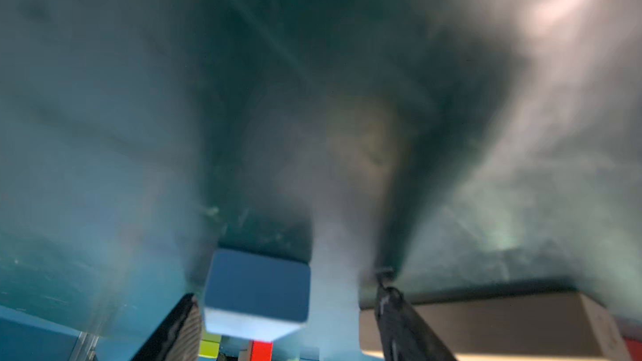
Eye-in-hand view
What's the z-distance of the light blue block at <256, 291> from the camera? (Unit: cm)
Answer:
8.1
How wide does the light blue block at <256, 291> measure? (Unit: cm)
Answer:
2.9
